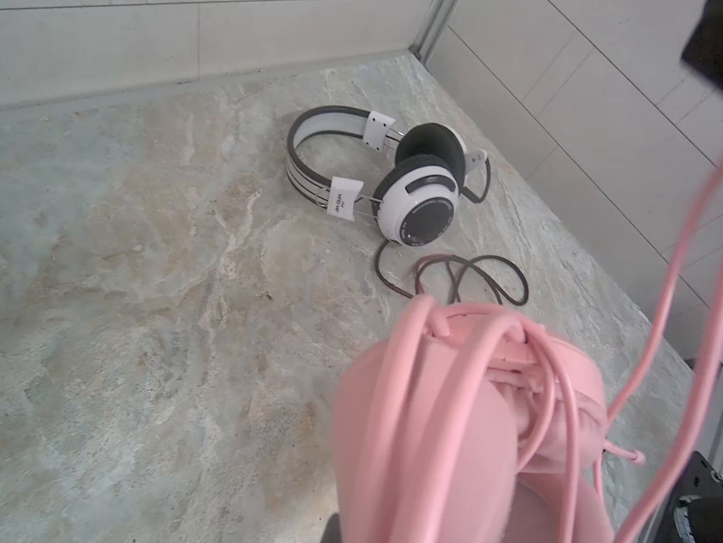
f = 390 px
| the white-and-black headset at (414, 200) vs the spot at (48, 412) farther | the white-and-black headset at (414, 200) |
| estimated 3D distance, the spot at (268, 75) to the white-and-black headset at (414, 200) | 12in |
| depth gap the spot at (169, 55) vs the spot at (282, 488) | 7in |
| the spot at (237, 510) distance to camera | 11in |
| viewer distance to the spot at (28, 393) | 11in |
| the spot at (268, 75) z-depth | 23in |
